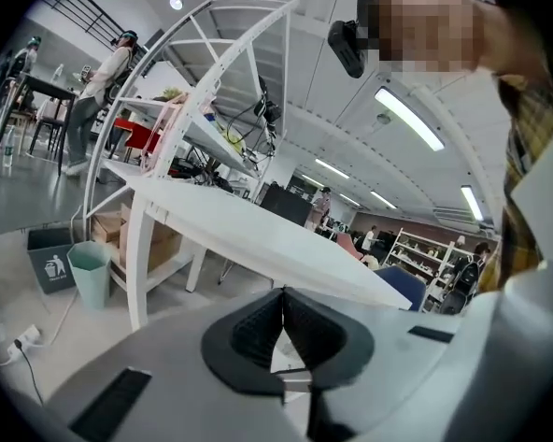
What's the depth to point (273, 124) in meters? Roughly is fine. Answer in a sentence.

The distance from the camera to point (273, 124) is 1.18 m.

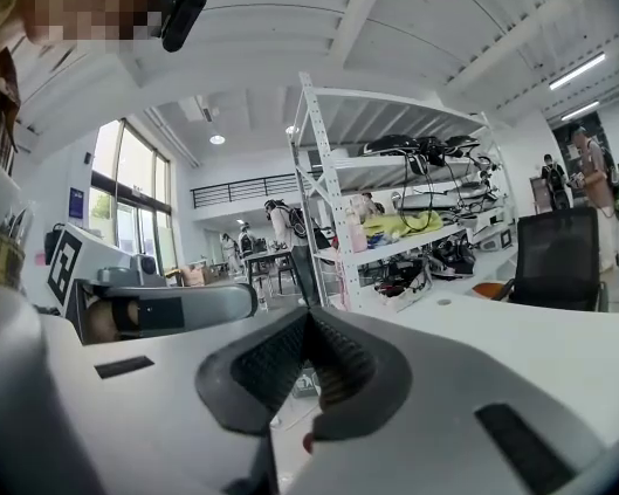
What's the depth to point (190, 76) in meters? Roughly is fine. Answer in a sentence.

The distance from the camera to point (190, 76) is 0.93 m.

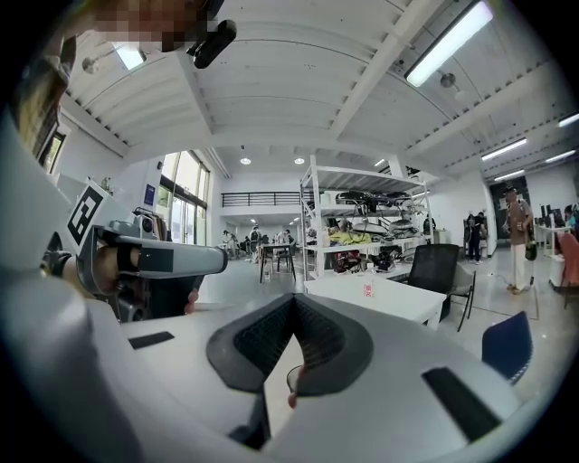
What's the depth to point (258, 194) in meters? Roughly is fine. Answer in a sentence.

The distance from the camera to point (258, 194) is 6.86 m.

